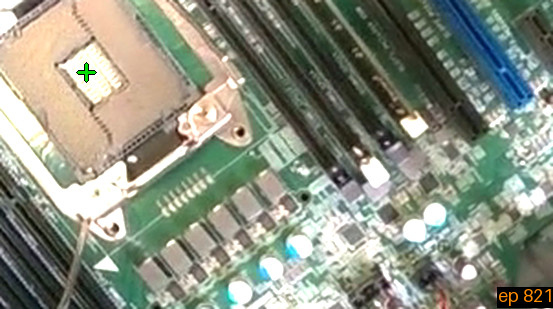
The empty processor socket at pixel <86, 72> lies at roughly 25.2 cm from the camera.
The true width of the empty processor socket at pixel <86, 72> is 4.8 cm.
